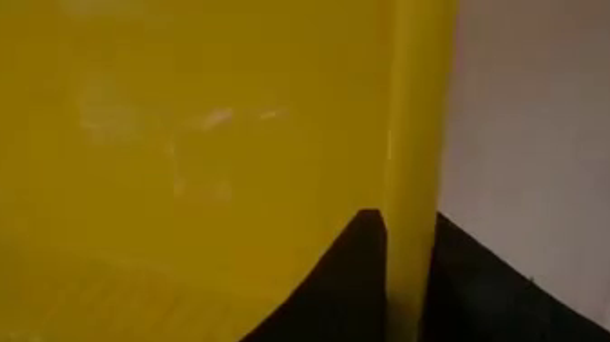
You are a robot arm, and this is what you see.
> At what distance from the camera does the spot at x=571, y=31 appear? (in inches)
6.6
> Nearer to camera: the spot at x=254, y=272, or the spot at x=400, y=263?
spot at x=400, y=263
> Which sits further from the lens, the spot at x=301, y=301 or the spot at x=306, y=167?
spot at x=306, y=167
> How far does the camera sit from the spot at x=127, y=47? (in inches)
6.3
> How far into the scene is the spot at x=241, y=160, counting from the camera? (in inches)
6.5
> Estimate the real-world distance between the spot at x=400, y=263 and the spot at x=127, y=47. (in inches)
4.3
